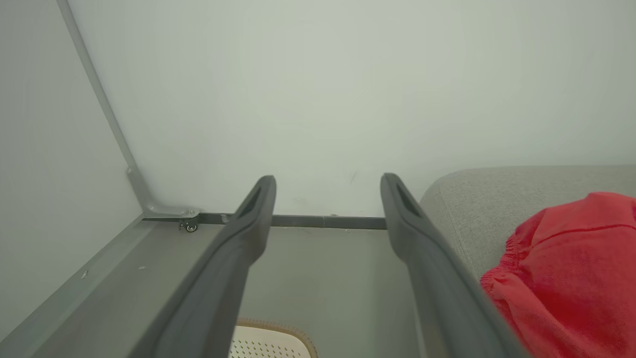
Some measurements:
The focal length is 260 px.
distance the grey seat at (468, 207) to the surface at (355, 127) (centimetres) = 41
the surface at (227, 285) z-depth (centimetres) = 7
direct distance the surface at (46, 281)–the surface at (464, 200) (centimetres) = 98
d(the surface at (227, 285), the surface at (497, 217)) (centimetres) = 38
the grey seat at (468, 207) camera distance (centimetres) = 39
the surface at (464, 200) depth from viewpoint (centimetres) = 40
